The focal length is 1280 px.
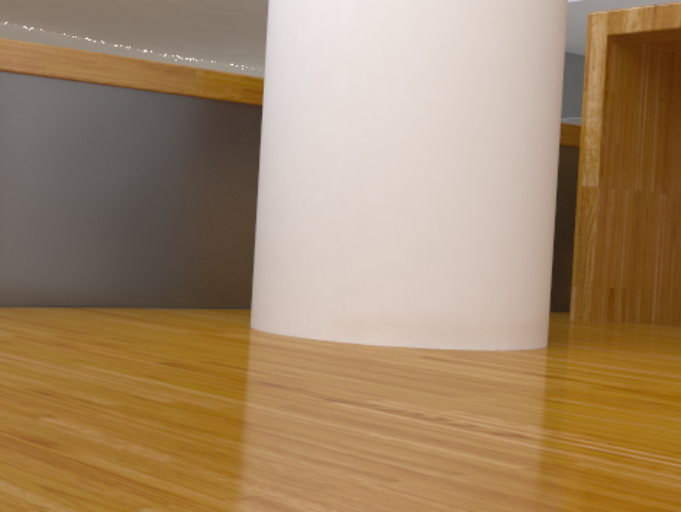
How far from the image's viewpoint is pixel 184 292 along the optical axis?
2.19 m

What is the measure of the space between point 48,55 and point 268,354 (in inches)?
30.6

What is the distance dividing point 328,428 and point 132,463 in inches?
8.5

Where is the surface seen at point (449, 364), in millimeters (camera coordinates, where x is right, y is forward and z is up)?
(123, 1467, -123)

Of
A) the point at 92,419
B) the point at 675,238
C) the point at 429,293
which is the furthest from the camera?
the point at 675,238

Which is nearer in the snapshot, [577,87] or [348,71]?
[348,71]

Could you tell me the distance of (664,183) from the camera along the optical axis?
8.69 ft

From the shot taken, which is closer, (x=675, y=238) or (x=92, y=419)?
(x=92, y=419)

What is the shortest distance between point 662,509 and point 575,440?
0.78 ft

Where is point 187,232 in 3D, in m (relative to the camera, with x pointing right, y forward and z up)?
(-0.26, 2.19, 0.04)

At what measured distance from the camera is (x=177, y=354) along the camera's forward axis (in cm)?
139

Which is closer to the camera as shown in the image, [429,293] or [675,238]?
[429,293]

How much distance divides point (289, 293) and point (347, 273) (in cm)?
10

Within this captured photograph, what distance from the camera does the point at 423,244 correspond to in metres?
1.67

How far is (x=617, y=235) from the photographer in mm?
2558

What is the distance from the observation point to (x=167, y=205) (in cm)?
216

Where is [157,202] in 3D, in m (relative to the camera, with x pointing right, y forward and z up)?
(-0.31, 2.14, 0.09)

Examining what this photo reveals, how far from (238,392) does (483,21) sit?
0.76 m

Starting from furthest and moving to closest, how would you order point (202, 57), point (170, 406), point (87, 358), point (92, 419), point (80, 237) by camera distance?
point (202, 57), point (80, 237), point (87, 358), point (170, 406), point (92, 419)

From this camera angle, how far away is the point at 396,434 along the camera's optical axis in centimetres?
92

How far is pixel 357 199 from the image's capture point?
1.68 metres

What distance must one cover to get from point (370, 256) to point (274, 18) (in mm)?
380

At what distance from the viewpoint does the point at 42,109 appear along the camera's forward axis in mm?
1994
